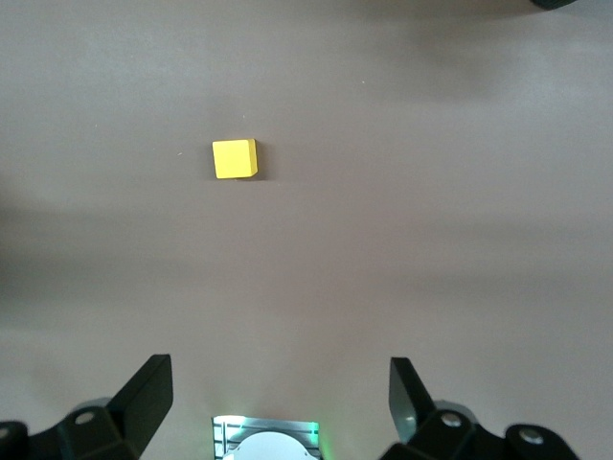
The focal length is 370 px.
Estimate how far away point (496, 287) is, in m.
0.583
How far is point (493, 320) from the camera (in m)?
0.600
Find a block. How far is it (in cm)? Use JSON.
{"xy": [235, 157], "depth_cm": 50.2}
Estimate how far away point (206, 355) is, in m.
0.649
